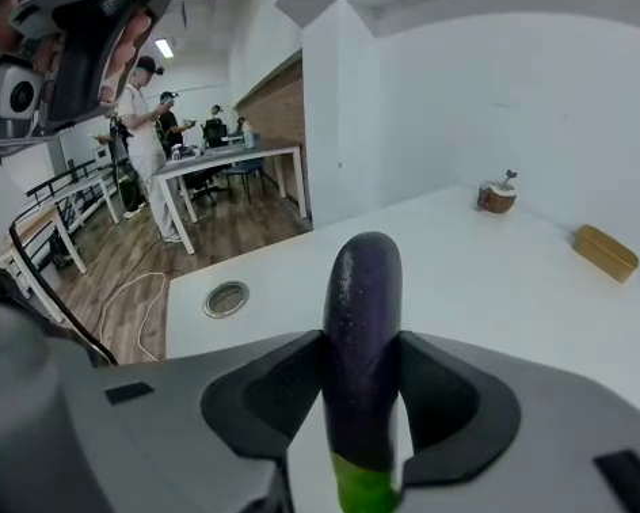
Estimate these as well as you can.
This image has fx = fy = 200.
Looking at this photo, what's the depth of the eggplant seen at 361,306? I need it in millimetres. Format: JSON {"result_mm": 105}
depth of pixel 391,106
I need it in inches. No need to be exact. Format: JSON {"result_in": 28}
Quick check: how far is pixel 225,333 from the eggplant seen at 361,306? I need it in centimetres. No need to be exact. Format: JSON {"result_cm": 22}
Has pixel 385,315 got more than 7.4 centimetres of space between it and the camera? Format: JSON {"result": true}
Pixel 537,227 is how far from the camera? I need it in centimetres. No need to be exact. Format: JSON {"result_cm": 34}
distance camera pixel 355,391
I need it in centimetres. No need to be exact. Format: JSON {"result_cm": 10}
